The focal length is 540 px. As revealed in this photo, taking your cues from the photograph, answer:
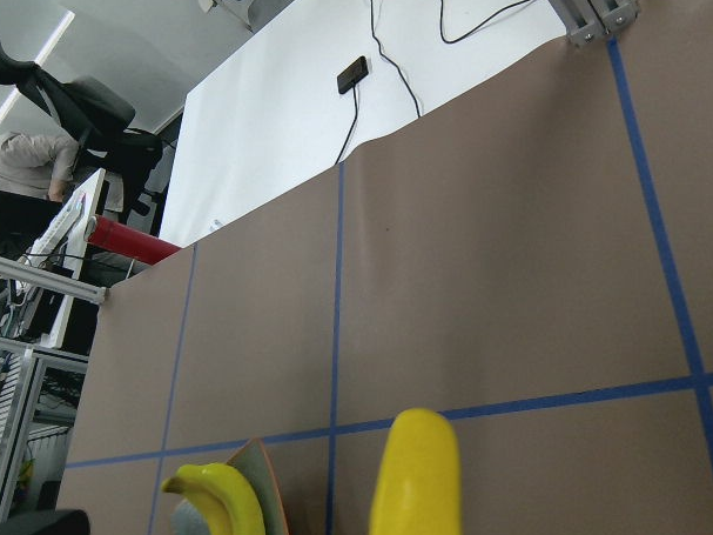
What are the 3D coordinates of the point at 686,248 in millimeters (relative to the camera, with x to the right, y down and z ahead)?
(277, -16, 453)

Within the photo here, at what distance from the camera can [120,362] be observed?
3.719ft

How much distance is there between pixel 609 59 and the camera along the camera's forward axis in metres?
0.562

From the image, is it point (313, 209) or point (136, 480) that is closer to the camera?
point (313, 209)

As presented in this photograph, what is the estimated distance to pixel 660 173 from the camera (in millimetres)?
489

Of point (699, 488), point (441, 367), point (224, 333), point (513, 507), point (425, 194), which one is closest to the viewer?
point (699, 488)

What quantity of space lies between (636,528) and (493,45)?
69.0 centimetres

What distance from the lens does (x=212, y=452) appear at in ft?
2.673

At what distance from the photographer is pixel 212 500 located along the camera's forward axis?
62.4 centimetres

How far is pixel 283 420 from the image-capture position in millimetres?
730

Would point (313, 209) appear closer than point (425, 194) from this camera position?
No

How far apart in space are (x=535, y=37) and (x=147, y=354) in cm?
87.9

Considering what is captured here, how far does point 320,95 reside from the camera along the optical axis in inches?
44.75

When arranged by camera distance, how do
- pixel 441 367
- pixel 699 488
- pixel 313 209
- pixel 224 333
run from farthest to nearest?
pixel 224 333 → pixel 313 209 → pixel 441 367 → pixel 699 488

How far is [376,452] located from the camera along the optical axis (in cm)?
60.6

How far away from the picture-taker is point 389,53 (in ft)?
3.339

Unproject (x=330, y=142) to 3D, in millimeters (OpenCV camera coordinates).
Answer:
(-50, -243, 1055)

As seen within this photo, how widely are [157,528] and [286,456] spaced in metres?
0.310

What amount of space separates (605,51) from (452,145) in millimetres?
194

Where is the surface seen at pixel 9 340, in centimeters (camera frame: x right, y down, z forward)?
(-106.5, 22.4, 166.6)

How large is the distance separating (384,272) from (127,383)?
0.664 m

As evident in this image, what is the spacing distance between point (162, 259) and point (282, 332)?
1.716ft
